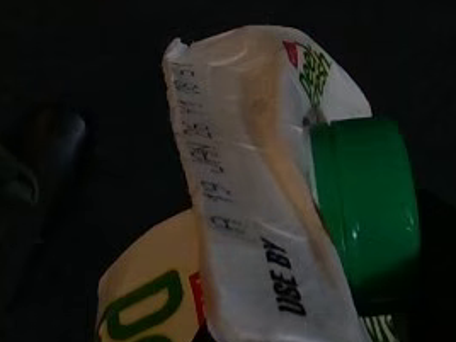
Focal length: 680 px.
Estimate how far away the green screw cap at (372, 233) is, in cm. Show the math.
Actual span ~ 2.5 cm
Edges: (353, 119), (385, 312)
Apparent span = sqrt((385 - 353)**2 + (312 - 119)**2) = 196 px
Depth = focal length * actual span / apparent span = 680 * 2.5 / 196 = 8.7 cm
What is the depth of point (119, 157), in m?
0.642
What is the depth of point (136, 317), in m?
0.116
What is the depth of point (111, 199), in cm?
64.5
